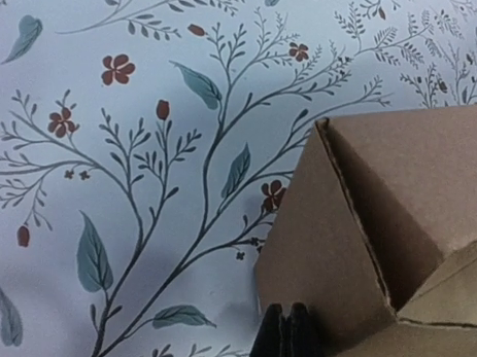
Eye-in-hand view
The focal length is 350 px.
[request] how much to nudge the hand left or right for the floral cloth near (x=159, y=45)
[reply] 63 millimeters left
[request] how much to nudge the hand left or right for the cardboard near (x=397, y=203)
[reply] 24 millimeters right
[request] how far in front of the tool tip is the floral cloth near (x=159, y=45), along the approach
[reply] 104 millimeters
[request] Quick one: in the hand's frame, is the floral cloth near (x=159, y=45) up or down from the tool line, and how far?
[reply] 61 millimeters up
